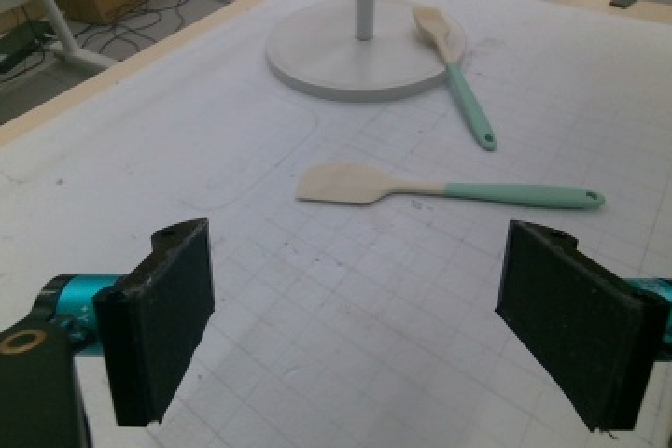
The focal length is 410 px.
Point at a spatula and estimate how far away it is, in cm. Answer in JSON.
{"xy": [335, 182], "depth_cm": 30.4}
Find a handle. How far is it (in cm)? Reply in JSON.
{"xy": [469, 105], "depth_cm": 33.9}
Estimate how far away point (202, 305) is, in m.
0.094
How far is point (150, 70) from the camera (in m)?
0.436
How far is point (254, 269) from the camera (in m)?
0.259
